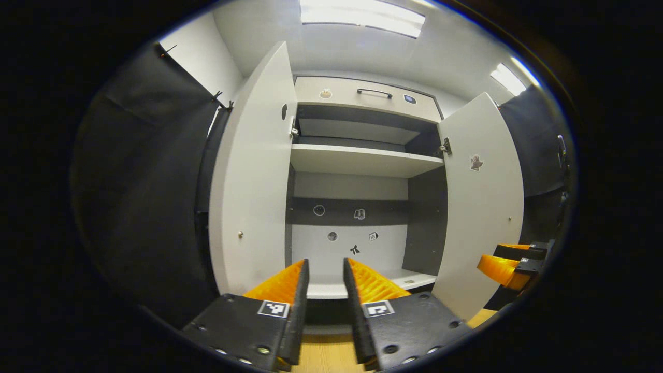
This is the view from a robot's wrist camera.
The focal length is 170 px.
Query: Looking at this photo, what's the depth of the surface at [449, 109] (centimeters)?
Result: 154.1
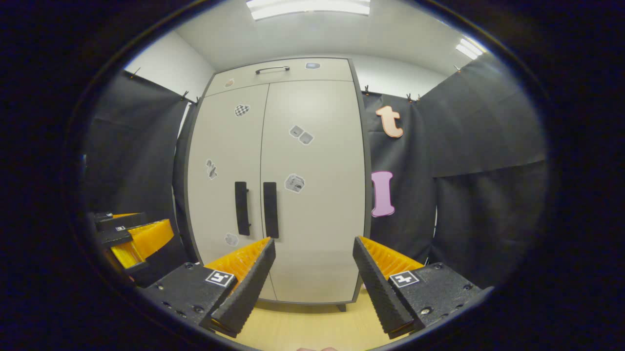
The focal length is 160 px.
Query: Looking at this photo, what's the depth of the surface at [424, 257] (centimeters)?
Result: 103.8
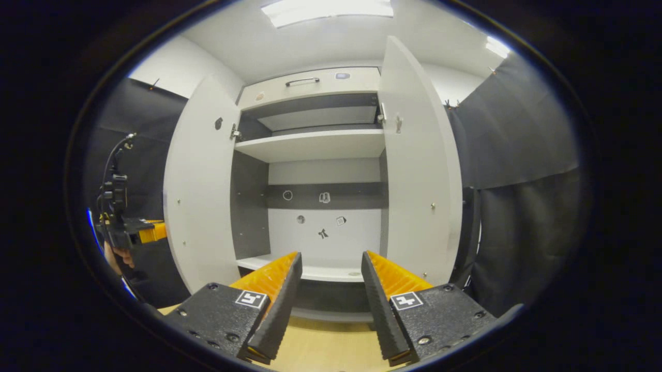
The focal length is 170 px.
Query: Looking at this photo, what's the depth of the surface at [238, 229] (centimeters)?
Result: 23.2
